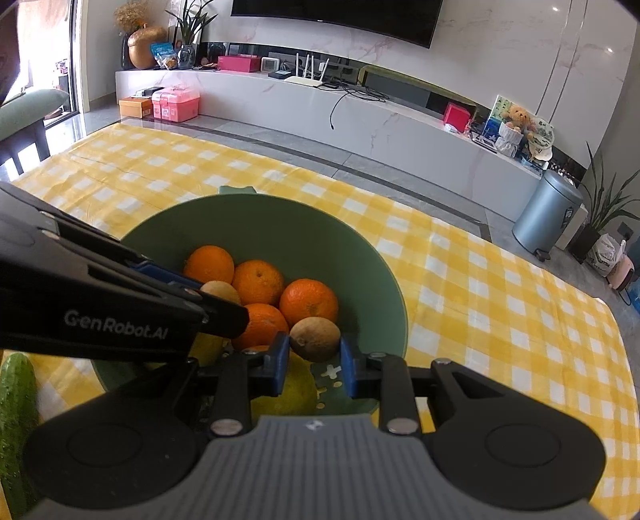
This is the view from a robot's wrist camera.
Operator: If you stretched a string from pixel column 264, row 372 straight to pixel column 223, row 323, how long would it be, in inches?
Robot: 1.6 in
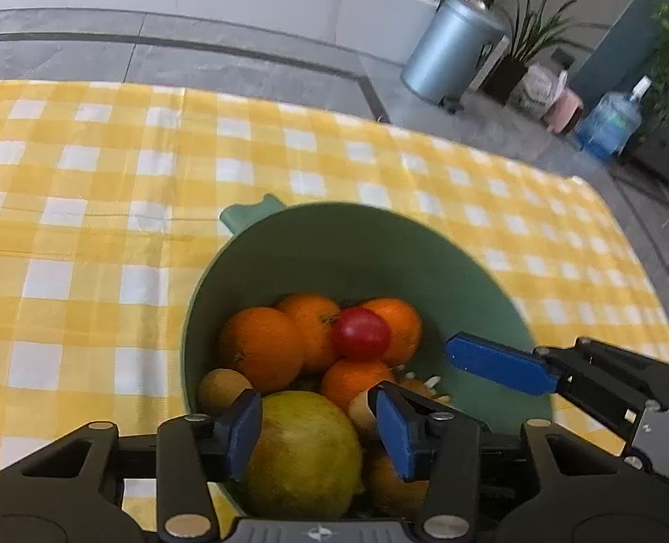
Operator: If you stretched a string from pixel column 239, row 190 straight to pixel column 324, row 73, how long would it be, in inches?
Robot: 46.4 in
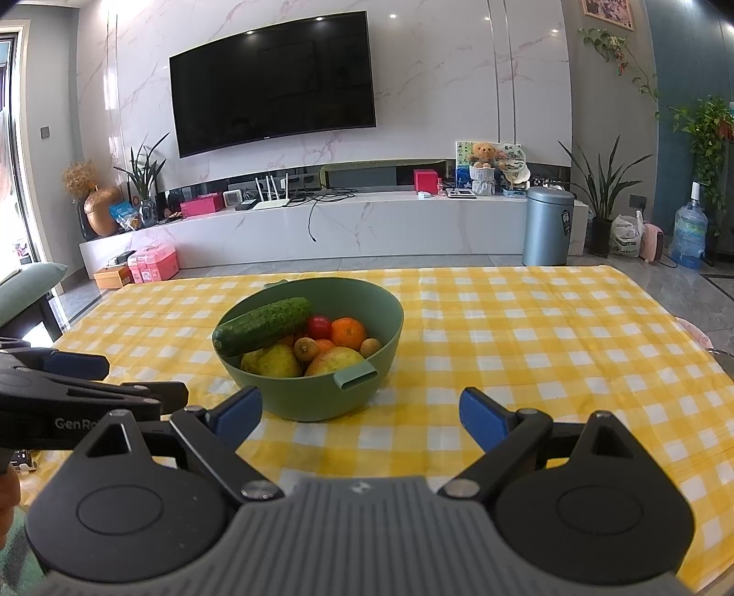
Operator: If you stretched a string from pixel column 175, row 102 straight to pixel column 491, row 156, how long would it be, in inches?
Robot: 74.2 in
